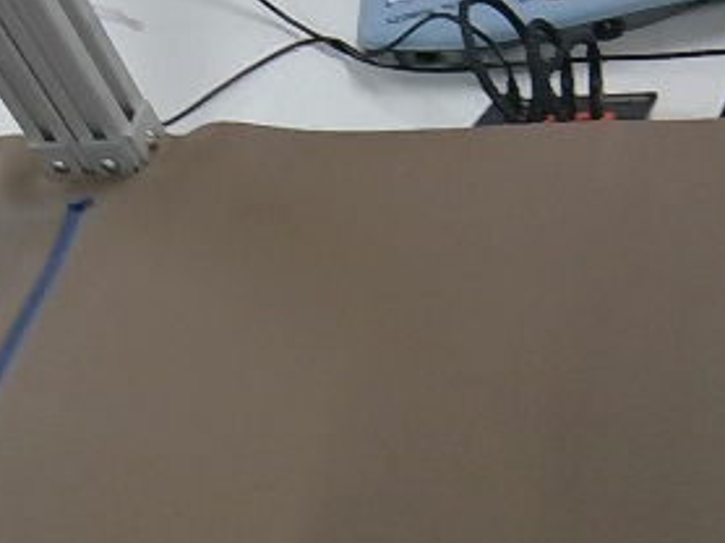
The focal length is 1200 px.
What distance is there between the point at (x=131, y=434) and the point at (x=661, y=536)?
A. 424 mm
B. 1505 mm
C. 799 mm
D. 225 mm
D. 225 mm
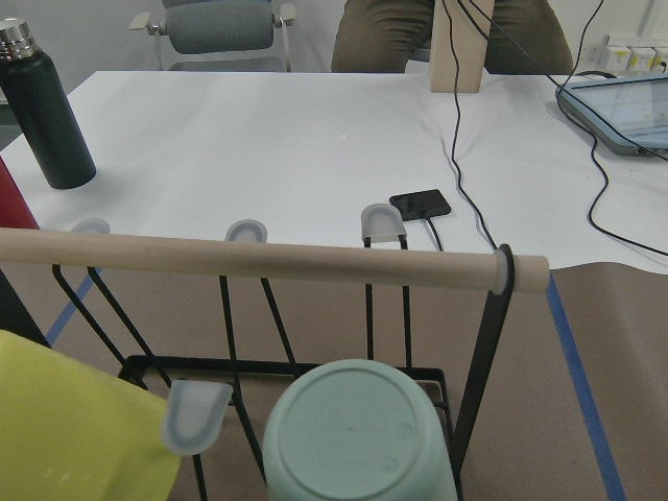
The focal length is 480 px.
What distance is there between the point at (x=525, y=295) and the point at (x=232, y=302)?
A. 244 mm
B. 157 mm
A. 244 mm
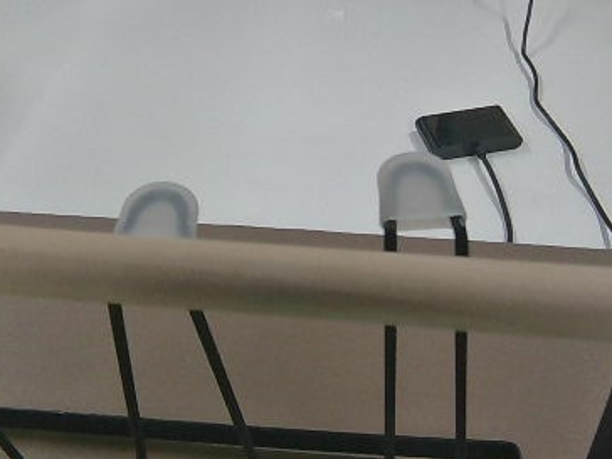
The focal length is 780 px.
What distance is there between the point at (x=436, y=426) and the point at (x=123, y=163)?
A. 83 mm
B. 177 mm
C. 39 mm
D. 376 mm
D. 376 mm
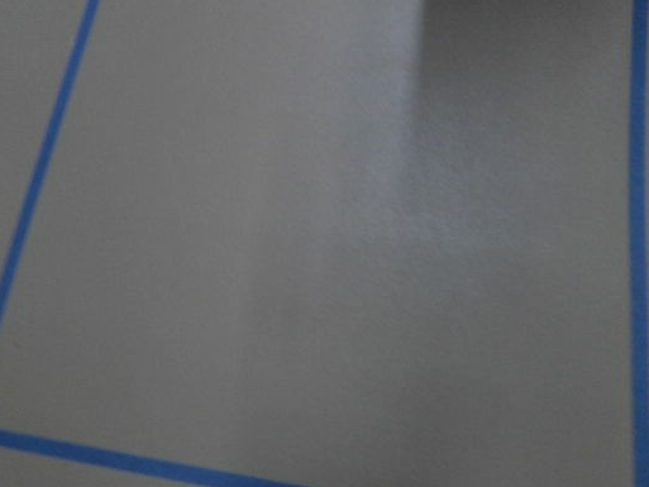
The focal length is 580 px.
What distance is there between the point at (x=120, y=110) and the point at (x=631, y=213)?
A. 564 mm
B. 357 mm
B. 357 mm
